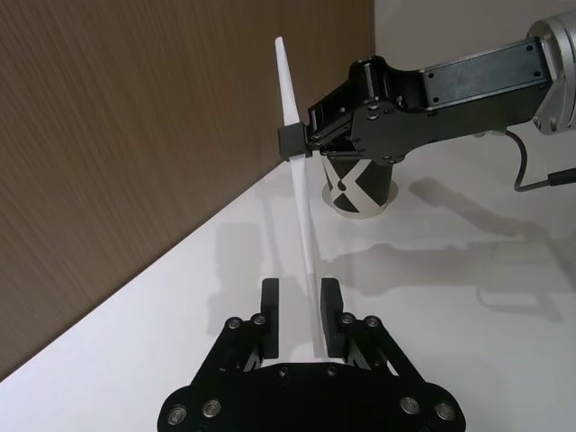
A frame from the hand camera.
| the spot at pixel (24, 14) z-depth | 263 mm |
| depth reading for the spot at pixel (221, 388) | 110 mm |
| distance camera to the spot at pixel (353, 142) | 212 mm |
